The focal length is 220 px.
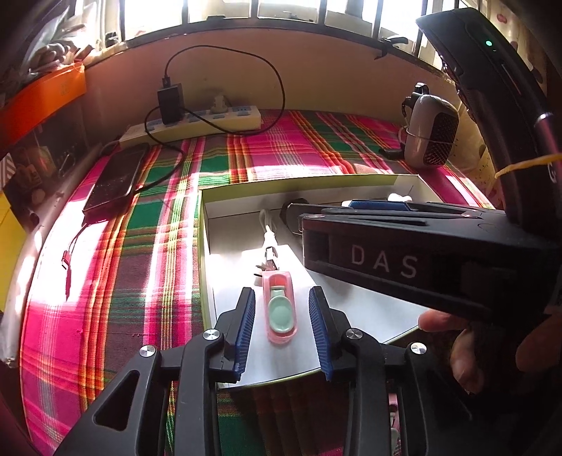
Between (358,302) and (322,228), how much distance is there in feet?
0.345

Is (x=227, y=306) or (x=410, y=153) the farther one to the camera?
(x=410, y=153)

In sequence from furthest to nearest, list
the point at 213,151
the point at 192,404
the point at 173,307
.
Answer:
1. the point at 213,151
2. the point at 173,307
3. the point at 192,404

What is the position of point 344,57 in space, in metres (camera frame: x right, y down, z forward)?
(0.140, -0.398, 0.338)

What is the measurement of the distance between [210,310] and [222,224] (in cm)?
8.9

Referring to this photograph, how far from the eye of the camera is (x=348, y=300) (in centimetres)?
15.1

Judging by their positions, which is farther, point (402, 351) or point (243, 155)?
point (243, 155)

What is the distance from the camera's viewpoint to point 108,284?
0.140 m

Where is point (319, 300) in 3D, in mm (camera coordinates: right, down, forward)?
(19, 31, 102)

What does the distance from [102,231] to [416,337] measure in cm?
30.9

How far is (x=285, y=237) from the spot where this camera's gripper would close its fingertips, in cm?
6.3

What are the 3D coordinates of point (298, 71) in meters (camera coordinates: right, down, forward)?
(0.037, -0.355, 0.358)

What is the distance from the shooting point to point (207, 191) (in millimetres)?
167

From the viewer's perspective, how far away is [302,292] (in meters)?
0.153

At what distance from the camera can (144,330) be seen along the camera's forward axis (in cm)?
12.3

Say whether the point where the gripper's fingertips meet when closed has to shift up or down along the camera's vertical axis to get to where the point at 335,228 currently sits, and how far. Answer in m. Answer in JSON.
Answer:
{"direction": "up", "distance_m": 0.038}

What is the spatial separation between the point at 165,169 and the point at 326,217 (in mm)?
257

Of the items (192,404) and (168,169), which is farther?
(168,169)

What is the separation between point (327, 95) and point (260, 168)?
0.322 m

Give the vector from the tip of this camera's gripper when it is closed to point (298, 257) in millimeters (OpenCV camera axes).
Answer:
(14, -19, 41)

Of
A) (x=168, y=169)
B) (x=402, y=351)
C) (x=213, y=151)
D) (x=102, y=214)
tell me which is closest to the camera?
(x=402, y=351)

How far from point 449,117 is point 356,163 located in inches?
7.43

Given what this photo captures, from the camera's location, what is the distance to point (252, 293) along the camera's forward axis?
0.371 feet

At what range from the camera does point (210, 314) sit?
0.116m

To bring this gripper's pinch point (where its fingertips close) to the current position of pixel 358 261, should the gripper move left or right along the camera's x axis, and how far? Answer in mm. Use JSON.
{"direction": "right", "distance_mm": 23}

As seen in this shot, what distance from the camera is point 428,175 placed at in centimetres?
29.7

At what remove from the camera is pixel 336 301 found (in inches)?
5.89
